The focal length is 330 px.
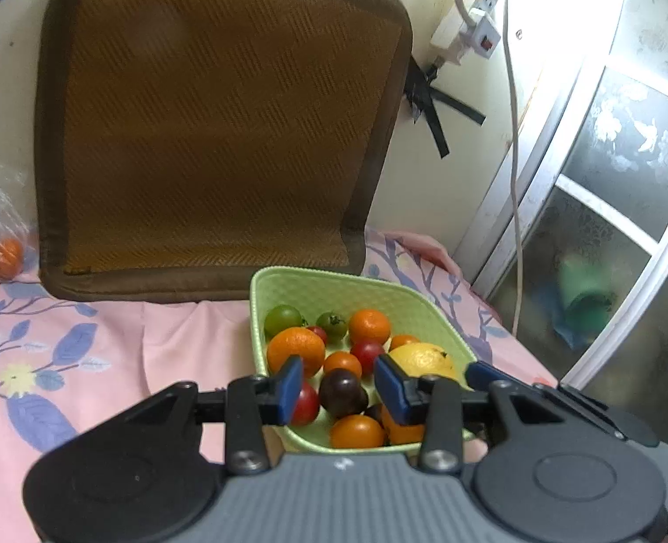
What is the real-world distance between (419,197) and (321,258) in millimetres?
189

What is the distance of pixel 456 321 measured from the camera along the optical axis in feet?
1.281

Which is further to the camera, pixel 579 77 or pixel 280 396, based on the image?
pixel 579 77

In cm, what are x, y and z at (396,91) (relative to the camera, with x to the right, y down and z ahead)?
(6.9, -20.5, 32.4)

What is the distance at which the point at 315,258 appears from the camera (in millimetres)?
371

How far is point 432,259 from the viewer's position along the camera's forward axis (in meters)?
0.502

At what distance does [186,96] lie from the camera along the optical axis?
0.764 feet

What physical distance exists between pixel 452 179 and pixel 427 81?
0.578 ft

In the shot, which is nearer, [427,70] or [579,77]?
[427,70]

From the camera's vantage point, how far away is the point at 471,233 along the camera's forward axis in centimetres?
56.5

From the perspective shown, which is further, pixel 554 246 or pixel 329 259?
pixel 554 246

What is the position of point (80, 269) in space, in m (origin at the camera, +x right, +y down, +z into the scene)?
(-0.231, -0.005, 0.232)

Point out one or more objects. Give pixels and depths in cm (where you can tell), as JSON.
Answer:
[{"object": "glass door", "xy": [607, 203]}, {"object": "brown cushion", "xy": [213, 151], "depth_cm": 27.4}, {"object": "dark purple plum", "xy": [342, 392], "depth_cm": 17.9}, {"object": "big yellow citrus", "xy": [420, 357], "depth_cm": 21.0}, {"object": "light green basket", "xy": [402, 301], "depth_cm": 30.8}]

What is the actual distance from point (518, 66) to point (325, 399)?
0.547m

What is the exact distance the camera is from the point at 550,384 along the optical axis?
32.3cm

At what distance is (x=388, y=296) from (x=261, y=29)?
275mm

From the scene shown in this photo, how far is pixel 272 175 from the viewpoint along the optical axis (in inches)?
12.48

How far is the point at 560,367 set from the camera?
45.8cm
